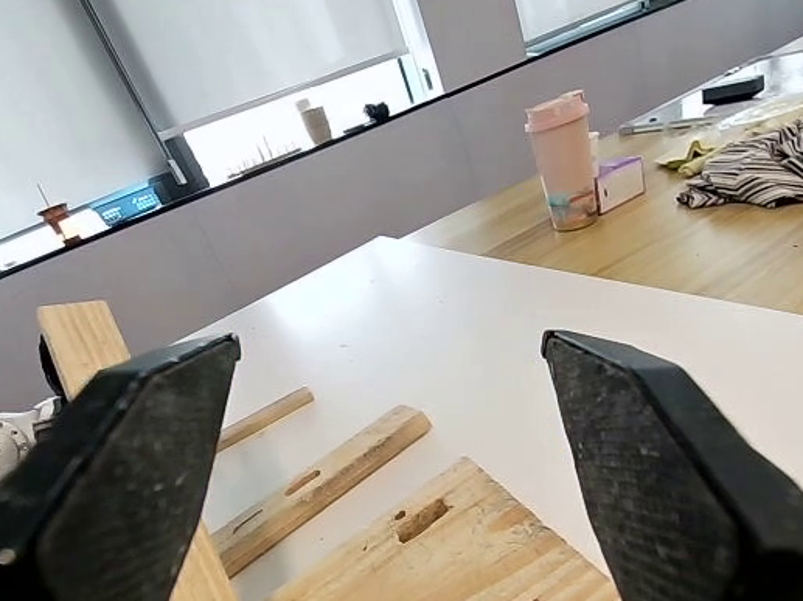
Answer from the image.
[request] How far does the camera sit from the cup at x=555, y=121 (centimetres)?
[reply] 62.7 centimetres
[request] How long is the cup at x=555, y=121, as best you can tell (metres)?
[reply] 0.181 metres
